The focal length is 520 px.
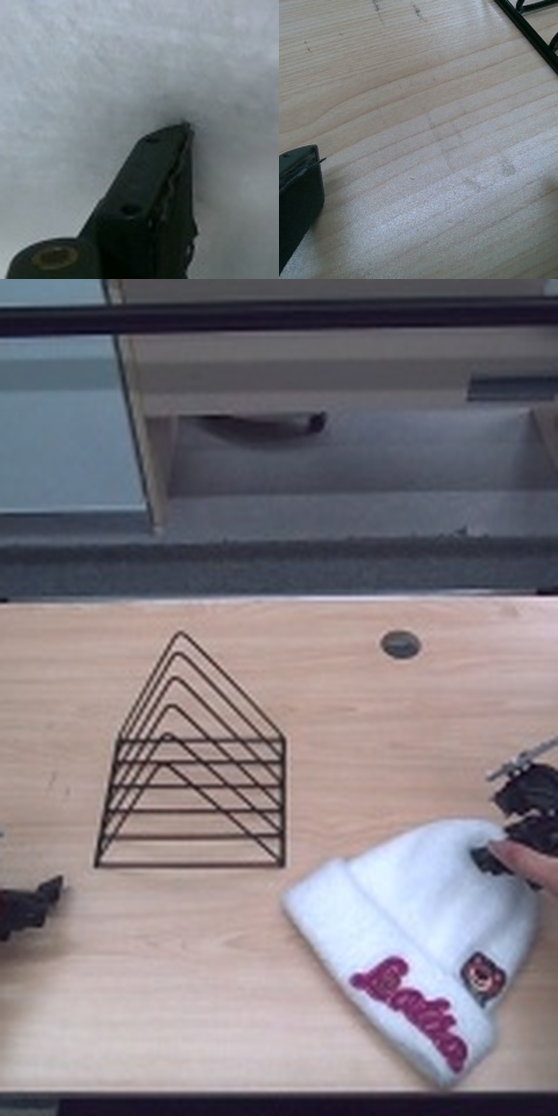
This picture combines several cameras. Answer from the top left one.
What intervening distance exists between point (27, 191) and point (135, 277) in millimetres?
52

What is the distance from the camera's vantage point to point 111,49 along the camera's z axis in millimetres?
111

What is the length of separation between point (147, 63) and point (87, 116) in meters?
0.02

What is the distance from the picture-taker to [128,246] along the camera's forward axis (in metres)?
0.07

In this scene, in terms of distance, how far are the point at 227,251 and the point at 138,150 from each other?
0.03 metres

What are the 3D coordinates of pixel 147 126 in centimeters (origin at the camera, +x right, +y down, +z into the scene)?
(0.2, -0.3, 11.4)

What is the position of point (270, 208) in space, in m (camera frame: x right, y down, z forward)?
(0.026, 0.014, 0.103)

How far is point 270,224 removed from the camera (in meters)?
0.10

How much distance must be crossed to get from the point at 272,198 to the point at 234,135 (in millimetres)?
15

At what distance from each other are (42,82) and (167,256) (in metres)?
0.05

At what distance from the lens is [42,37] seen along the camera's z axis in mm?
114

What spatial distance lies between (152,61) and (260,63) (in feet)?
0.07

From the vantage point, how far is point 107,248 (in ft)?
0.24

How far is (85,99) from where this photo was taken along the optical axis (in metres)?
0.12

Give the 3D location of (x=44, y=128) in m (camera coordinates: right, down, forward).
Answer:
(-0.019, -0.002, 0.117)

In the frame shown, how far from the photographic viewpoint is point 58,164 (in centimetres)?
11.8

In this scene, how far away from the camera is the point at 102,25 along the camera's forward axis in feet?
0.36

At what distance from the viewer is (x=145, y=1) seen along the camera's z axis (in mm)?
109
